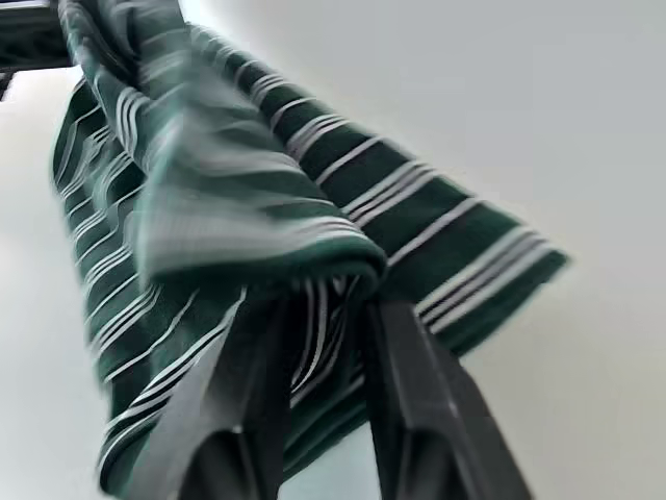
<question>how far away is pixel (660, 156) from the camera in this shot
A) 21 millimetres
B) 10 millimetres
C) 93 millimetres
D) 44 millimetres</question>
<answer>C</answer>
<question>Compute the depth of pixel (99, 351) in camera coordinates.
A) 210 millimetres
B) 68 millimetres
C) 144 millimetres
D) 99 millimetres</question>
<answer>C</answer>
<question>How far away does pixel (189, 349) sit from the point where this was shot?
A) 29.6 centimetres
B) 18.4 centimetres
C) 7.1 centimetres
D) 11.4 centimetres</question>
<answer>D</answer>
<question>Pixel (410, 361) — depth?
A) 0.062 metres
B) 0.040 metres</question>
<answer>A</answer>
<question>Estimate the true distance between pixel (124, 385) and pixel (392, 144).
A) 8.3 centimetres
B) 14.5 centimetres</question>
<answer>B</answer>
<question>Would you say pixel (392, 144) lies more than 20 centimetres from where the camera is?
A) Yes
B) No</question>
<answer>B</answer>
